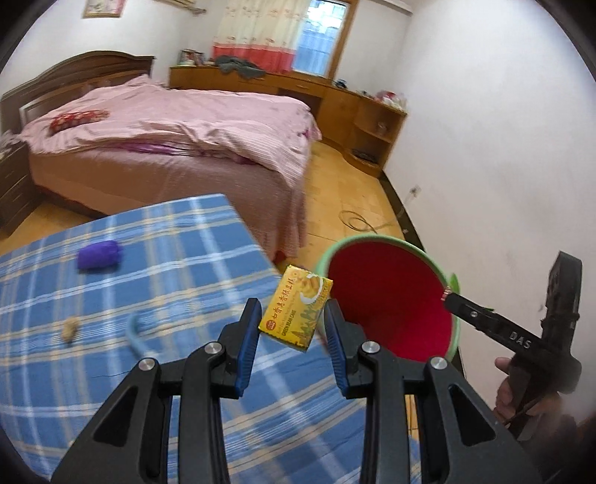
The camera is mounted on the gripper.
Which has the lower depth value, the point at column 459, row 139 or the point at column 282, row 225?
point at column 282, row 225
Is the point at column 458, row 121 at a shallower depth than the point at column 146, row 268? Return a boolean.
false
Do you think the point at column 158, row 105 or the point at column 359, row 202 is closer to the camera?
point at column 158, row 105
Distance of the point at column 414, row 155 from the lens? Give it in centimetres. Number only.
162.6
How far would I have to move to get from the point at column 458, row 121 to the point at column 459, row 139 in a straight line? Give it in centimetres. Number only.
14.7
